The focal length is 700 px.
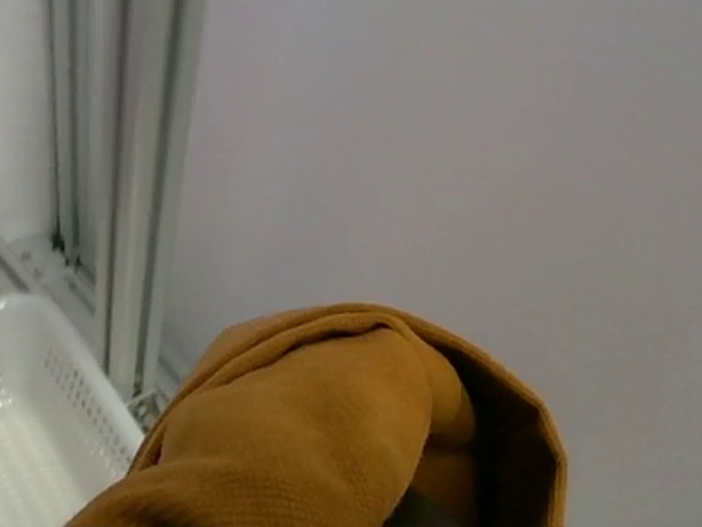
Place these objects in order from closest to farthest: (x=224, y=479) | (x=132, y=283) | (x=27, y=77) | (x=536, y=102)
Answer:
(x=224, y=479) < (x=536, y=102) < (x=132, y=283) < (x=27, y=77)

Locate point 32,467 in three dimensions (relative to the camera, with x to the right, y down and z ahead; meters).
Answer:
(-0.278, 0.177, 0.581)

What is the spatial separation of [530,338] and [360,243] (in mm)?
127

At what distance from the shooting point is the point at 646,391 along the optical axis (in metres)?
0.359

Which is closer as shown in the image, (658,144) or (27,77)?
(658,144)

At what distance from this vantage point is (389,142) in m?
0.417

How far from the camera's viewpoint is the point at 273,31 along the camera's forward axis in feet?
1.463

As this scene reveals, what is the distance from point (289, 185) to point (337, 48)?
0.339 ft

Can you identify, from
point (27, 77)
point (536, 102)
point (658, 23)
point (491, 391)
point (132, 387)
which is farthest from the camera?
point (27, 77)

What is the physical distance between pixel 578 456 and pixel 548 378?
5.1cm

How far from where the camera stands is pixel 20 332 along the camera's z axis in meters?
0.592

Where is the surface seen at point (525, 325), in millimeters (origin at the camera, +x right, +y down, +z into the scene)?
(99, 36, 397)

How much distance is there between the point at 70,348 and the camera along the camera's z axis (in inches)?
22.35

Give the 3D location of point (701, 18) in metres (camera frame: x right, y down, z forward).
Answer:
(0.139, -0.097, 0.289)

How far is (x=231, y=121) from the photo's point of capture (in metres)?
0.503

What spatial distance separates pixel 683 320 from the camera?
13.15 inches

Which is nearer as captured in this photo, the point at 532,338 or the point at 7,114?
the point at 532,338

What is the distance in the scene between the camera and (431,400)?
0.367ft

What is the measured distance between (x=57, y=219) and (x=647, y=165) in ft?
2.221

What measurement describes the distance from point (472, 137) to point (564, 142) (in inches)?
2.04

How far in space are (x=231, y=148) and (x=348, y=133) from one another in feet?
0.382

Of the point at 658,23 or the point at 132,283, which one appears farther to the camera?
the point at 132,283

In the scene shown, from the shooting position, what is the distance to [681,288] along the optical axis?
33.0 cm
